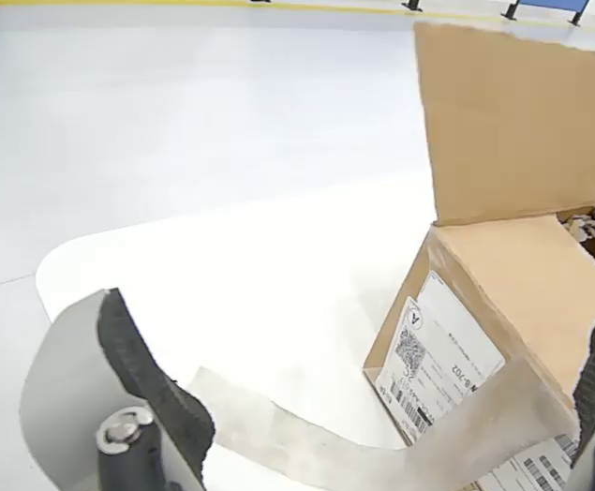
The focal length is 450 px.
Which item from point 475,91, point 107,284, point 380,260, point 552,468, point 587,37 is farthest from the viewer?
point 587,37

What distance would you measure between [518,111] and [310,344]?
238 mm

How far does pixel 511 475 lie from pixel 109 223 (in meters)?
1.343

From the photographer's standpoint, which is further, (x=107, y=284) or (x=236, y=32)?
(x=236, y=32)

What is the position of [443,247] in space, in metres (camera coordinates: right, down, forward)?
(0.086, 0.001, 0.258)

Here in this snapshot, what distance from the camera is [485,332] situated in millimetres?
231

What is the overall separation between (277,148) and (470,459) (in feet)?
5.465

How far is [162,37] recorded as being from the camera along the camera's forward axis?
7.618 feet

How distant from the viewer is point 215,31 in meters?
2.486

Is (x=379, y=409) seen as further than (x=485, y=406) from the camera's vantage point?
Yes

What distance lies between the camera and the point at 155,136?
1.724 metres

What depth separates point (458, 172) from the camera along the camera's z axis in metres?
0.265

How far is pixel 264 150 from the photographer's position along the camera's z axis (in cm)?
178.6

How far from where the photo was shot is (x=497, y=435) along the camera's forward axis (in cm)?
21.2

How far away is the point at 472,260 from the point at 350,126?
188.4 centimetres

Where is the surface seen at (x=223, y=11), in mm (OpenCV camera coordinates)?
(-398, -1283, 2707)

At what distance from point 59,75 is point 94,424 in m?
2.120

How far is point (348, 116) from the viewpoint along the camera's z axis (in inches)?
83.34

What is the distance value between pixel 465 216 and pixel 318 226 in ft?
0.808

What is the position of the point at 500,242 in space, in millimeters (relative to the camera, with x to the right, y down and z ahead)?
(125, -3, 263)

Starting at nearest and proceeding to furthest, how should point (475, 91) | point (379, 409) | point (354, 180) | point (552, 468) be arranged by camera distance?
point (552, 468)
point (475, 91)
point (379, 409)
point (354, 180)

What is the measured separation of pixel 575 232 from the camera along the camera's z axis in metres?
0.320

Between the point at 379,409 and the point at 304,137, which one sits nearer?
the point at 379,409
